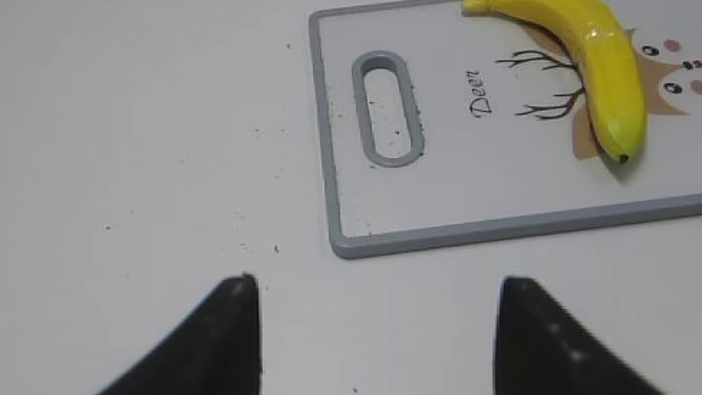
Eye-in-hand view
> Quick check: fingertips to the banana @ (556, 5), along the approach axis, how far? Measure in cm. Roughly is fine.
About 41 cm.
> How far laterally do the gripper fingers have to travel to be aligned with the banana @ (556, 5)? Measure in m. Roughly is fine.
Should be 0.13 m right.
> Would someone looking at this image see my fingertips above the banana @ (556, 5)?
No.
